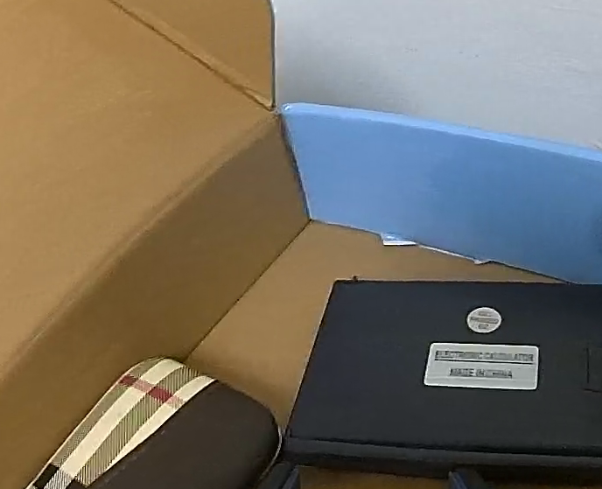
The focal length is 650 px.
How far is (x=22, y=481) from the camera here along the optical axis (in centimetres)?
19.5

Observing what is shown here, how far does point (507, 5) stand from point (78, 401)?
1.105 ft

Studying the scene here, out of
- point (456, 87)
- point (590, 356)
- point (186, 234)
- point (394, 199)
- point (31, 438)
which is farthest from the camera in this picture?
point (456, 87)

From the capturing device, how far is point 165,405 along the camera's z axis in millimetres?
203

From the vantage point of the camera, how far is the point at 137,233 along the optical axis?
22.3cm

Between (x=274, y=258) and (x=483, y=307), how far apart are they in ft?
0.349

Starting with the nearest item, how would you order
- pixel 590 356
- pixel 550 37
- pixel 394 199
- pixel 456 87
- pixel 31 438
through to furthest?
pixel 590 356 → pixel 31 438 → pixel 394 199 → pixel 550 37 → pixel 456 87

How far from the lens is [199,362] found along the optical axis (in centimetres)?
24.4

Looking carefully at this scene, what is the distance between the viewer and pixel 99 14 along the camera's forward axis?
27.4 centimetres

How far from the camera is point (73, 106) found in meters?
0.245

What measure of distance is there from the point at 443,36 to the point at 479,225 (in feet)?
0.766

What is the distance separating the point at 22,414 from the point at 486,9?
35.5cm

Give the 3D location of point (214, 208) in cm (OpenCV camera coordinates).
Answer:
(-3.3, -1.4, 24.8)

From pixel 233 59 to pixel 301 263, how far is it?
0.089 meters

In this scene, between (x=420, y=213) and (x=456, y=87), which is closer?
(x=420, y=213)

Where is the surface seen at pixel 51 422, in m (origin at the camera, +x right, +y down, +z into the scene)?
(-0.085, 0.057, 0.203)

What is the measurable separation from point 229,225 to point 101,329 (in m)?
0.067

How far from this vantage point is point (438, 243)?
26.2 cm

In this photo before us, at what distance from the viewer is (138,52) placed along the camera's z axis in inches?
10.49

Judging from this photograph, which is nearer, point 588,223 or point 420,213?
point 588,223

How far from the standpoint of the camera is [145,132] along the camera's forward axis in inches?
9.69

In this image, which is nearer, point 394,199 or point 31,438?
point 31,438

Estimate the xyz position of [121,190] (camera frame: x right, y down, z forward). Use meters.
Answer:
(-0.065, -0.020, 0.230)
